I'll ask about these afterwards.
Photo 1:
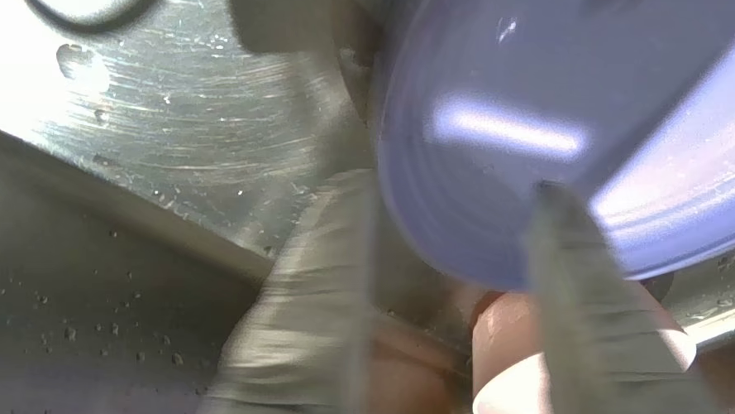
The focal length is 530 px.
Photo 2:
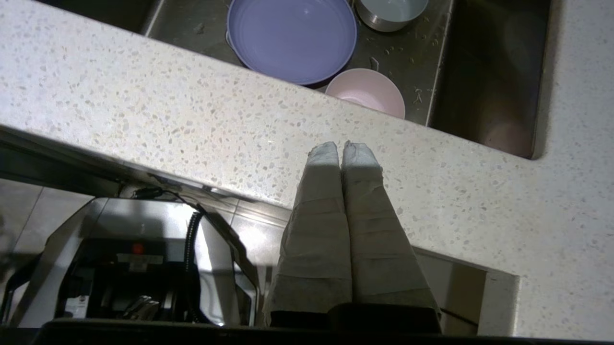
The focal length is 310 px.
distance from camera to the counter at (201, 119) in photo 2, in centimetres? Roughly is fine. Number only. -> 23
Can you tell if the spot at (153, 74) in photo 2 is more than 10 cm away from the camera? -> Yep
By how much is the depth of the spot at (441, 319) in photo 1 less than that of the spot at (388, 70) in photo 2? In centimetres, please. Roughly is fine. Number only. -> 21
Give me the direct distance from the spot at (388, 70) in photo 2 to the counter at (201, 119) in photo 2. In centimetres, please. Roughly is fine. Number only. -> 36
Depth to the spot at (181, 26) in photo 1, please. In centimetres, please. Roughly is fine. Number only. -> 15
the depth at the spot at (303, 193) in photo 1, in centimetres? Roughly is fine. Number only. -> 20
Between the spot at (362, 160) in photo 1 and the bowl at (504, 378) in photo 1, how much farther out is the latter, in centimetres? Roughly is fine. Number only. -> 6
